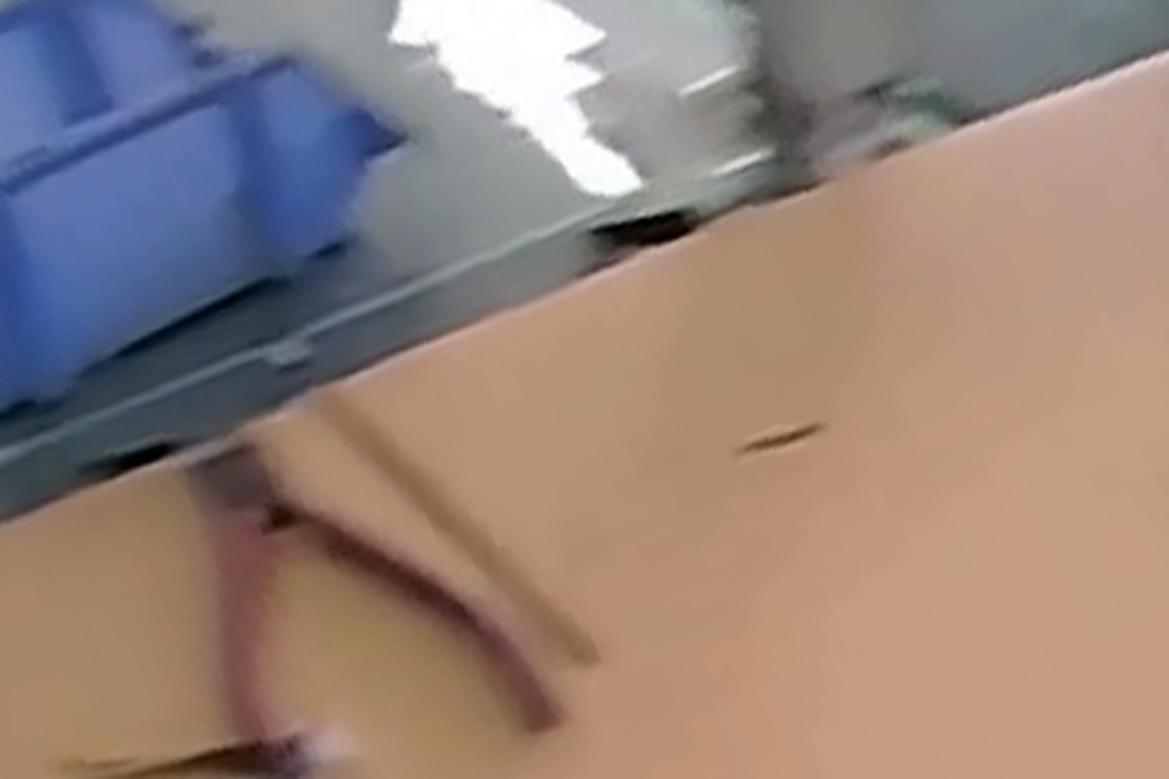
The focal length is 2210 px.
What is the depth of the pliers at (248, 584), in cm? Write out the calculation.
Opposite edges: (221, 695), (555, 695)
True size parallel to the image plane ≈ 8.3 cm
Apparent size = 555 - 221 = 334 px
Distance from the camera = focal length × true size / apparent size = 2210 × 8.3 / 334 = 54.9 cm
